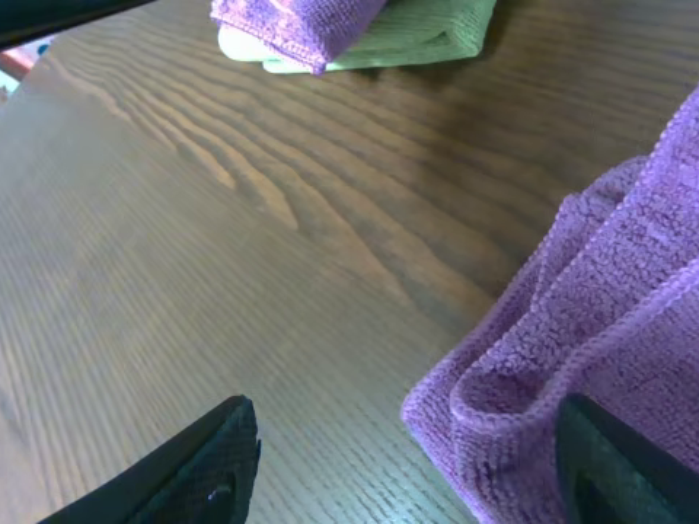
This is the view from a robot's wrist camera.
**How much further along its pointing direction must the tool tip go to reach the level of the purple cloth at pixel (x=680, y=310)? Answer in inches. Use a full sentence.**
The forward offset of the purple cloth at pixel (x=680, y=310) from the gripper's fingertips along the tool axis is 0.9 inches.

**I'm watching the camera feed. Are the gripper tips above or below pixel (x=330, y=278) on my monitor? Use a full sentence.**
In the image, the gripper tips are below pixel (x=330, y=278).

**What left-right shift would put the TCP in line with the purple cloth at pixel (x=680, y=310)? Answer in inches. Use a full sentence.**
The sideways correction needed to align the end effector with the purple cloth at pixel (x=680, y=310) is 2.6 inches to the right.

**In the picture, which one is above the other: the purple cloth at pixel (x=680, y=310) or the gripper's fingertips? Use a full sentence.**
In the picture, the purple cloth at pixel (x=680, y=310) is above the gripper's fingertips.

